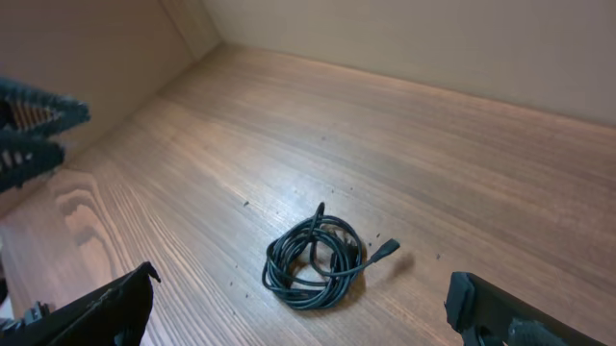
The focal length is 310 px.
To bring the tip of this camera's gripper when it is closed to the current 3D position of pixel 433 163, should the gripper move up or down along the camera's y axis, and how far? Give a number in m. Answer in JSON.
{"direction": "up", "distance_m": 0.048}

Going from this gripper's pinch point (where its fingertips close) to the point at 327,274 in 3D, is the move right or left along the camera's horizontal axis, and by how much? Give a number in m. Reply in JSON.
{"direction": "right", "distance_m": 0.029}

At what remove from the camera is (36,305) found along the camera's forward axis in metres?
0.53

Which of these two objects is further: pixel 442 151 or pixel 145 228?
pixel 145 228

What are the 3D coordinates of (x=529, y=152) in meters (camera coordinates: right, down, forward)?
(0.321, -0.029, 0.440)

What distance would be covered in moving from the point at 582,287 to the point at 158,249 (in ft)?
1.94

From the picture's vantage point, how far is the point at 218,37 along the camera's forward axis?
0.99 meters

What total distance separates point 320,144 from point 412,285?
294mm

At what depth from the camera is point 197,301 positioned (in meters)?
0.46

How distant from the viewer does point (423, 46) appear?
0.54 metres

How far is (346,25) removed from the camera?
24.50 inches

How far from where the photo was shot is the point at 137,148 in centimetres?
77.1

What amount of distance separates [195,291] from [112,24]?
0.72 metres

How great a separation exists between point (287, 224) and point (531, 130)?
39.5 centimetres

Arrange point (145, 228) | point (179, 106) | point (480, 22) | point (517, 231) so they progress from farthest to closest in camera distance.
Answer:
point (179, 106)
point (145, 228)
point (480, 22)
point (517, 231)

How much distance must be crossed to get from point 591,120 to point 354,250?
1.264ft

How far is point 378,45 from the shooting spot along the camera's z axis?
60.4 cm

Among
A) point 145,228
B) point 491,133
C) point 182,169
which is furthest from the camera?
point 182,169

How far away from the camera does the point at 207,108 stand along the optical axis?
786 millimetres

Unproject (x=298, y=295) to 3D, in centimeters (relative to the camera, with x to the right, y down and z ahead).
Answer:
(-0.7, 15.7, 39.8)

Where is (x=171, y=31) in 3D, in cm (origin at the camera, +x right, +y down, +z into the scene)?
(-38.2, -40.6, 89.1)

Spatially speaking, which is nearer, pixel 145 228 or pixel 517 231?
pixel 517 231

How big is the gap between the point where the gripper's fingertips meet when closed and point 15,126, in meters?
0.30

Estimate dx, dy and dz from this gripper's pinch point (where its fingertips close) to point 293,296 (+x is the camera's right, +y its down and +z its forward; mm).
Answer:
(-15, 124, 304)

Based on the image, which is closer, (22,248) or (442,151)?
(442,151)

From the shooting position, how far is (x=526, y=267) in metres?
0.35

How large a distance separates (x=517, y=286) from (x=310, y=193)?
0.30 metres
